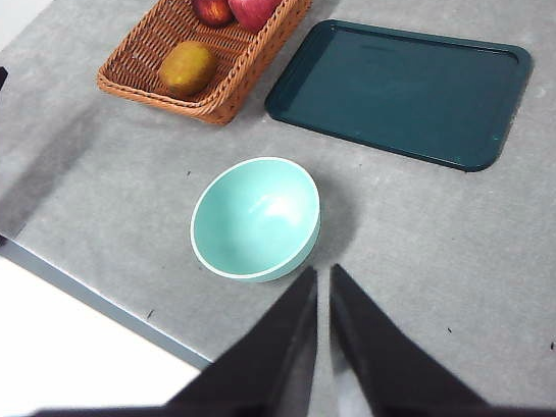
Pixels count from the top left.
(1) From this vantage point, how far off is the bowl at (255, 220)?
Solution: The distance between the lens and the bowl at (255, 220) is 46.4 centimeters.
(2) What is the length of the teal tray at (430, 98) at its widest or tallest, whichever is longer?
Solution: The true length of the teal tray at (430, 98), not its pixel size, is 26.7 centimeters.
